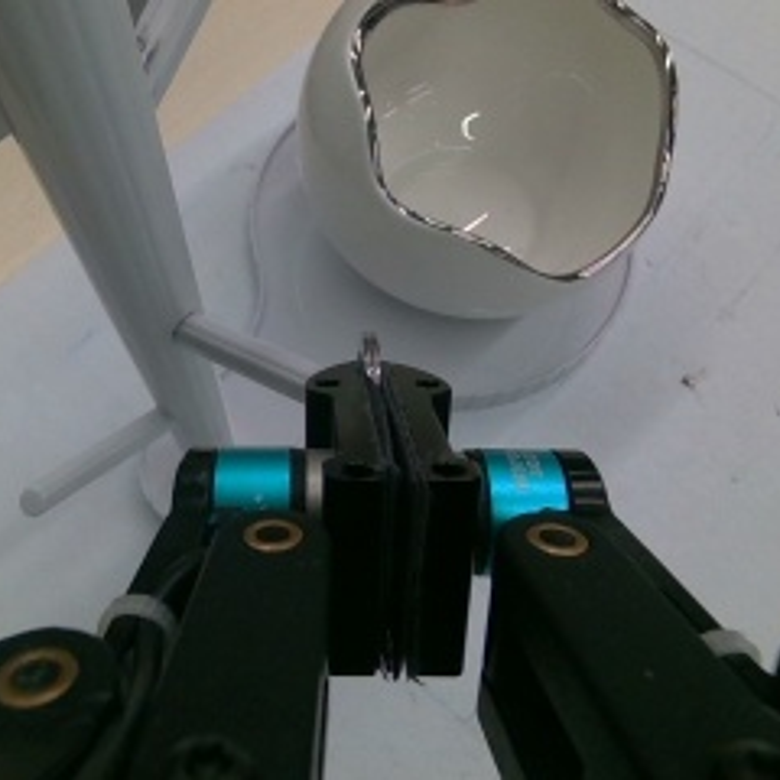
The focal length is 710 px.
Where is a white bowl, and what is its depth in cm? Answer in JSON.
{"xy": [485, 112], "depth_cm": 29.0}
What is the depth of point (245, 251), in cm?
31.0
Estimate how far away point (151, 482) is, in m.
0.264
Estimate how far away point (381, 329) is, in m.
0.285
